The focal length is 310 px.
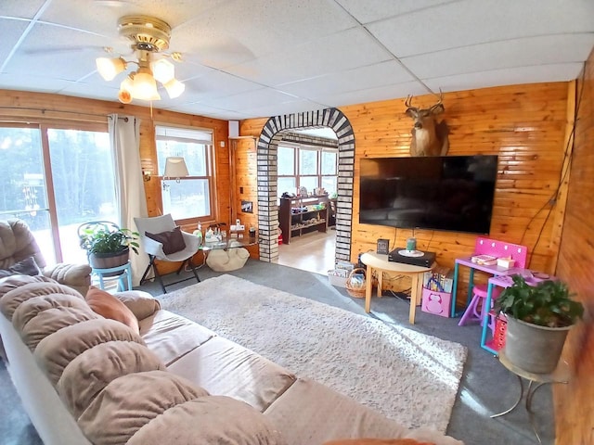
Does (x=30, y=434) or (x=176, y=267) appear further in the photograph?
(x=176, y=267)

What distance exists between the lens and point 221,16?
157 centimetres

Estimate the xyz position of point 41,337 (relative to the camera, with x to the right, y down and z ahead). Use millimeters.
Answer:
(-845, 382, 1013)

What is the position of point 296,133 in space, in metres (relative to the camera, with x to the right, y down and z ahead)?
(-0.01, -1.90, 6.50)

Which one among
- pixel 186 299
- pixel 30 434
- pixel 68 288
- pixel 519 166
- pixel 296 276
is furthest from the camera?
pixel 296 276

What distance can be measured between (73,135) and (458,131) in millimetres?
4077

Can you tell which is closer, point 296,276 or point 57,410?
point 57,410

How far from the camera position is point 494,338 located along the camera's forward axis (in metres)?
2.46

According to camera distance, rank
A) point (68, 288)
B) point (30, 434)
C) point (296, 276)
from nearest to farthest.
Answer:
point (68, 288) < point (30, 434) < point (296, 276)

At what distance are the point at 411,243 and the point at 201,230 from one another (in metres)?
3.10

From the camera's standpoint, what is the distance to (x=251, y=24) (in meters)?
1.66

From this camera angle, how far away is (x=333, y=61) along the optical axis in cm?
222

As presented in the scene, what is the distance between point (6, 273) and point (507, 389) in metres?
3.66

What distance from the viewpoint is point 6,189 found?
116 inches

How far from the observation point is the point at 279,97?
10.9ft

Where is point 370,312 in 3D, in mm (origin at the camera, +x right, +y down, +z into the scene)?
(755, 925, 3133)

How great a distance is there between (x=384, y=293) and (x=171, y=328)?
2.52 m

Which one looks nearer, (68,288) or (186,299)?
(68,288)

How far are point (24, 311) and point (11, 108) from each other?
9.23 feet

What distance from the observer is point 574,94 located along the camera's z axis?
8.05ft

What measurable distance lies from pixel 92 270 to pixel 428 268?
3133 mm

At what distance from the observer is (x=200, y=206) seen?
4.80m

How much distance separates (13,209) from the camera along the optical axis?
3.02 m
